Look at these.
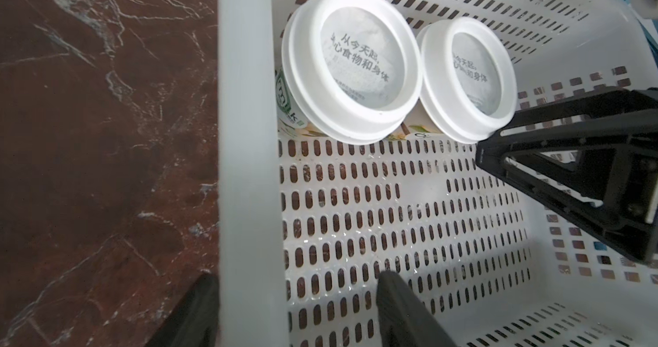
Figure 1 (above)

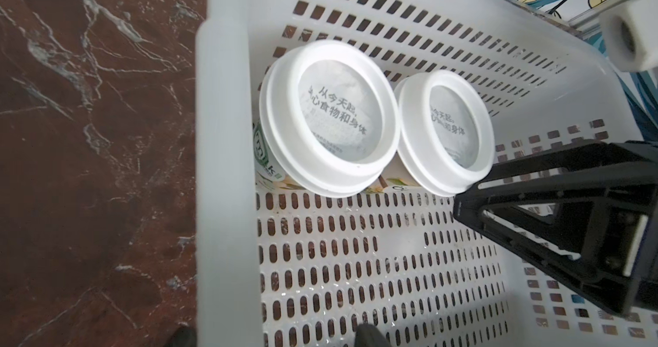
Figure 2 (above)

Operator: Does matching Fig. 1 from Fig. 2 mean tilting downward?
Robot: yes
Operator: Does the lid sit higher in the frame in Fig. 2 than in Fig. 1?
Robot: no
